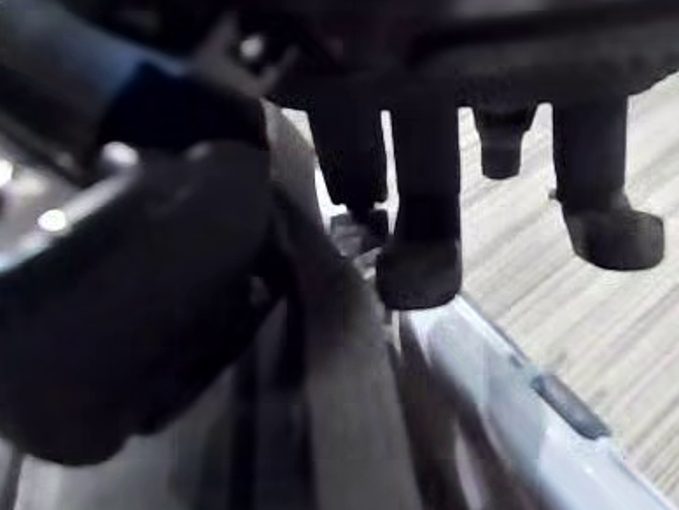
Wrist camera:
<question>I want to know how far the spot at pixel (191, 477) is from the camera.</question>
<answer>about 7.5 cm</answer>
<question>In terms of depth, which comes first from the camera: the spot at pixel (384, 233) or the spot at pixel (119, 272)?</question>
<answer>the spot at pixel (119, 272)</answer>
<question>Is the spot at pixel (284, 216) more than 4.5 cm from where the picture was taken?</question>
<answer>yes</answer>
<question>Is the spot at pixel (307, 356) further back in the scene than the spot at pixel (116, 205)?</question>
<answer>yes</answer>
